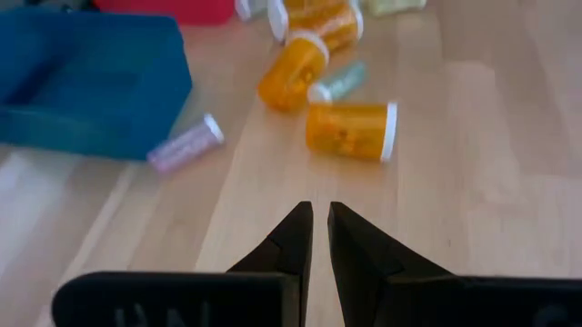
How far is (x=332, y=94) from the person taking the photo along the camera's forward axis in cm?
27.0

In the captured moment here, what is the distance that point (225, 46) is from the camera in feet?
1.138

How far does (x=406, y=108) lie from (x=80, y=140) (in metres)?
0.287

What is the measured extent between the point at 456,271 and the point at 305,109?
0.598ft

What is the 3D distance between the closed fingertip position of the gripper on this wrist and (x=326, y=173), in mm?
137

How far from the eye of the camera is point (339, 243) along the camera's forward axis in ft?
0.283

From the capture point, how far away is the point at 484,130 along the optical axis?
0.845ft

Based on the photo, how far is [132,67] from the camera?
12.66 inches

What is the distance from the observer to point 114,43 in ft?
0.983

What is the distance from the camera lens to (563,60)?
29.8 cm

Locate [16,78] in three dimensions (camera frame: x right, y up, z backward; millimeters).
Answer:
(-278, 89, -293)

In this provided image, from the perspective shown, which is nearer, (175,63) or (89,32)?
(175,63)

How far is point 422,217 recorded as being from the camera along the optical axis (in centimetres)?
21.8

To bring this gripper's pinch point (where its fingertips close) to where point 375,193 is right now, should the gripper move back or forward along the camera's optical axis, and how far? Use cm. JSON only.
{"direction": "forward", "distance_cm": 12.3}

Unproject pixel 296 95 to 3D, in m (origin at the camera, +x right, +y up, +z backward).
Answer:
(0.003, 0.065, -0.271)

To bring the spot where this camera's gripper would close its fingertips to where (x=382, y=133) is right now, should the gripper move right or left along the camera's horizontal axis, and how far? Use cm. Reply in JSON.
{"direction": "right", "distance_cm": 5.7}

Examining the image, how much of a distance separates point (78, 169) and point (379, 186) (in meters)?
0.264

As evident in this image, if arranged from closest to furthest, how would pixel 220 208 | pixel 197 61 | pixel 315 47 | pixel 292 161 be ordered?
pixel 220 208, pixel 292 161, pixel 315 47, pixel 197 61

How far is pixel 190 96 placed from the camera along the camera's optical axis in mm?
305

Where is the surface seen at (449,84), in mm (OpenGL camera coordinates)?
(155, 81, -290)

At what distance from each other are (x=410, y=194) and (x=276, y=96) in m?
0.140

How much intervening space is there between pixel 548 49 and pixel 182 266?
413 mm

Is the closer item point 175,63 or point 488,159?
point 488,159

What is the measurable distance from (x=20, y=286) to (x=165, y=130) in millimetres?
155

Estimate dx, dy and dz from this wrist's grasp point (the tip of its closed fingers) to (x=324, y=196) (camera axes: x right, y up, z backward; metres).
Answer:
(0.014, -0.004, -0.124)

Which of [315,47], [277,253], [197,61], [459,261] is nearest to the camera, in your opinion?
[277,253]

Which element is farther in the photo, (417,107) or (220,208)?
(417,107)
